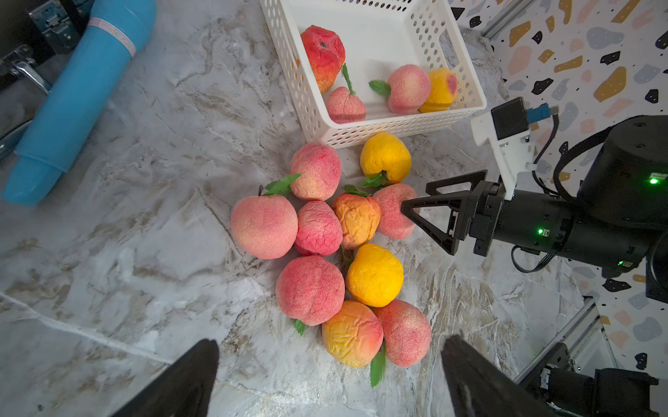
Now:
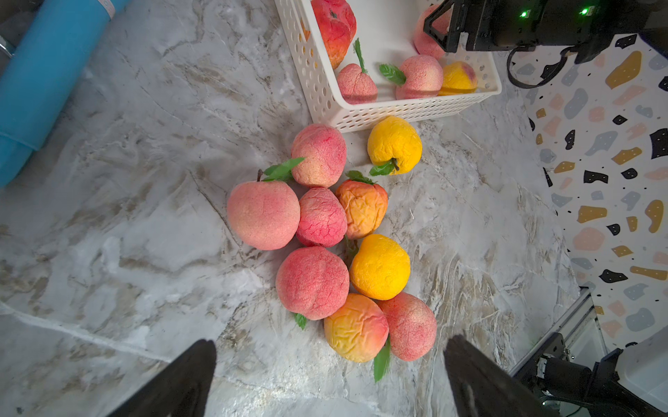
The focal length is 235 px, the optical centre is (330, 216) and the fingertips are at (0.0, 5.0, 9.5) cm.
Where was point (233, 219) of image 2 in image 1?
[236, 230]
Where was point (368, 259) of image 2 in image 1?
[363, 267]
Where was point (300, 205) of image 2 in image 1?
[297, 217]
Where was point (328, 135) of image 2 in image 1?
[323, 152]
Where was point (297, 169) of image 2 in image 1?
[295, 184]
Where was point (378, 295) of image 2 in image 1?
[373, 302]
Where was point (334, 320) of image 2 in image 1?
[331, 325]
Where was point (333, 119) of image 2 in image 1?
[323, 137]
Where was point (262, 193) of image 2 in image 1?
[263, 206]
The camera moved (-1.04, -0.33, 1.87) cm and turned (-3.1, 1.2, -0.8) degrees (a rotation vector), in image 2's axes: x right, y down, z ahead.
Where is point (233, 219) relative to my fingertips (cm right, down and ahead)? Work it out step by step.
In image 1: (236, 230)
Lens distortion: small
With the camera's turn undone = (236, 230) rotated by (3.1, -1.2, 0.8) degrees = (230, 216)
Disparity in x = 230 - 233 = -3 px, too small to triangulate
Depth ≈ 21.4 cm
Right of the camera = (x - centre x) × depth / focal length = (233 - 330) × 21.4 / 235 = -8.8 cm
Down from the camera = (y - centre y) × depth / focal length = (219 - 216) × 21.4 / 235 = 0.3 cm
Offset = (right, down, depth) - fingertips = (-8.8, 0.3, 21.4) - (0.0, 5.0, 9.5) = (-8.8, -4.7, 11.9) cm
Between the fingers? no
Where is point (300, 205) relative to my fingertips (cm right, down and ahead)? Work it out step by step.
In image 1: (297, 217)
Lens distortion: small
With the camera's turn undone = (297, 217) rotated by (3.1, -1.2, 0.8) degrees = (292, 204)
Disparity in x = 292 - 300 = -8 px, too small to triangulate
Depth ≈ 23.8 cm
Right of the camera = (x - centre x) × depth / focal length = (300 - 330) × 23.8 / 235 = -3.0 cm
Down from the camera = (y - centre y) × depth / focal length = (205 - 216) × 23.8 / 235 = -1.1 cm
Offset = (right, down, depth) - fingertips = (-3.0, -1.1, 23.8) - (0.0, 5.0, 9.5) = (-3.0, -6.1, 14.3) cm
Between the fingers? no
